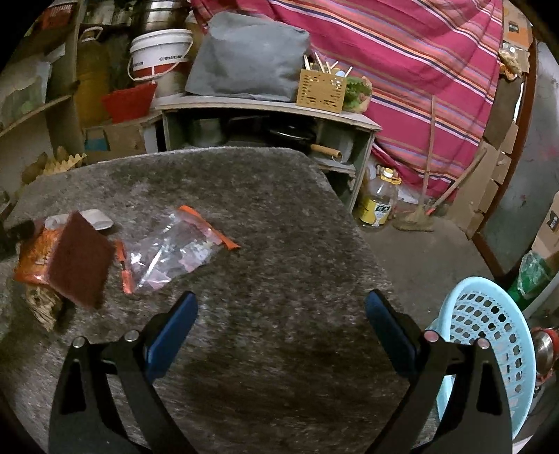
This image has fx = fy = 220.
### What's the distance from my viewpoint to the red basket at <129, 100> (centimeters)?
50.9 centimeters

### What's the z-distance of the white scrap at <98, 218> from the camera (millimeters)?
188 millimeters

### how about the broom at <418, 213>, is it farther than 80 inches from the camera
no

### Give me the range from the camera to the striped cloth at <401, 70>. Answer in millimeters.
733 millimeters

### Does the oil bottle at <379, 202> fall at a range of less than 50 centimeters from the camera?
no

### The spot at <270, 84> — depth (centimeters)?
61.5 centimeters

